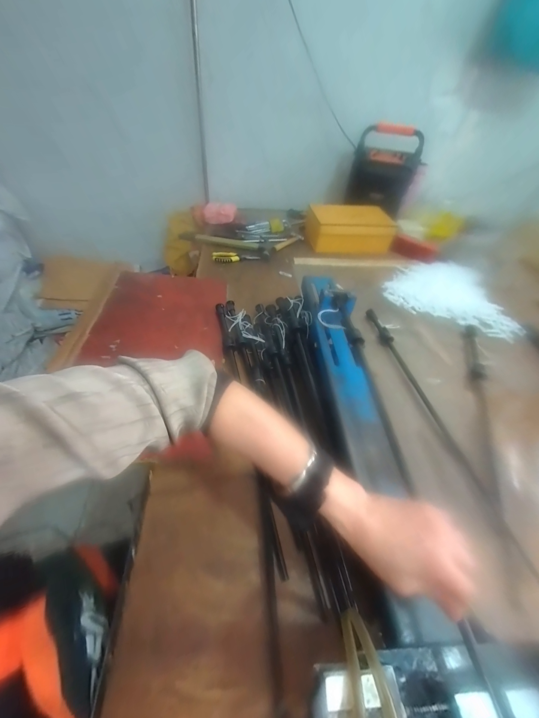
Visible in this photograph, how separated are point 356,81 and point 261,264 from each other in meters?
1.08

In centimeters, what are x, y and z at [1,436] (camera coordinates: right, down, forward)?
(-14.5, 4.2, 14.9)

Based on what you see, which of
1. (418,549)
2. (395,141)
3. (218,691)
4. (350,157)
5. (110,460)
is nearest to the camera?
(110,460)

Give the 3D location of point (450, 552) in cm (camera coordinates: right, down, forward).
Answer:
(15.8, 16.9, 24.0)

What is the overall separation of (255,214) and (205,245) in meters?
0.45

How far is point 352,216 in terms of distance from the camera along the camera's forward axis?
36.72 inches

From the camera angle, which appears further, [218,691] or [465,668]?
[218,691]

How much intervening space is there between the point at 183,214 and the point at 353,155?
0.70 meters

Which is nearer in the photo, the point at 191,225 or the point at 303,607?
the point at 303,607

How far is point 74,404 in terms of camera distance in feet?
0.60

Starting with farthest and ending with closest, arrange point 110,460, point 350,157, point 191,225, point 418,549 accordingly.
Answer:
1. point 191,225
2. point 350,157
3. point 418,549
4. point 110,460

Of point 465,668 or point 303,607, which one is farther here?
point 303,607

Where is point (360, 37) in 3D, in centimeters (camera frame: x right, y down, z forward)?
(34.2, -121.0, 103.8)

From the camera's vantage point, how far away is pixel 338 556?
1.241 feet

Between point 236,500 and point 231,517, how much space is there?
2.3cm

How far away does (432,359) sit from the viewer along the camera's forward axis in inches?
26.11

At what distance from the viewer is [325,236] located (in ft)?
3.13

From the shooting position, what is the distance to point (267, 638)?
1.055 ft

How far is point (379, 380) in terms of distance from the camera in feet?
1.94

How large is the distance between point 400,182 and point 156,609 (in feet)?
4.33

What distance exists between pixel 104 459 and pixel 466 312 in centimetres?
90.7

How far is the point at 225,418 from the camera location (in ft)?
0.87

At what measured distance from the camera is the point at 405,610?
0.29m
